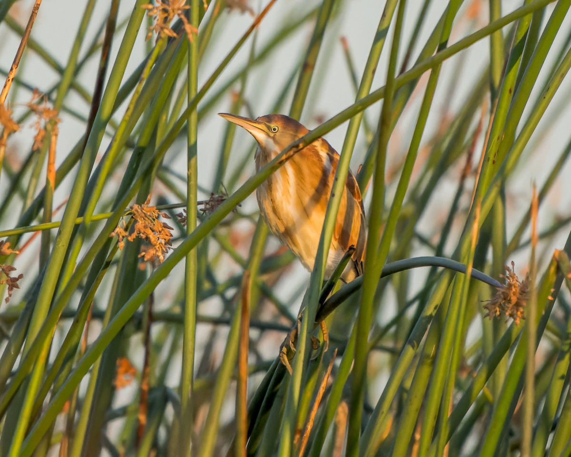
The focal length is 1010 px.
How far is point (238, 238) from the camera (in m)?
1.044
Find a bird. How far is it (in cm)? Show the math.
Location: (305, 194)
Edge pixels: (260, 117), (356, 277)
Size in the image = √((356 - 260)² + (277 - 117)²) = 187 px
Actual size ≈ 16.5 cm
Depth = focal length × actual size / size in the image = 1010 × 16.5 / 187 = 89.1 cm
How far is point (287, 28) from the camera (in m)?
0.900
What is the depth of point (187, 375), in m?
0.590
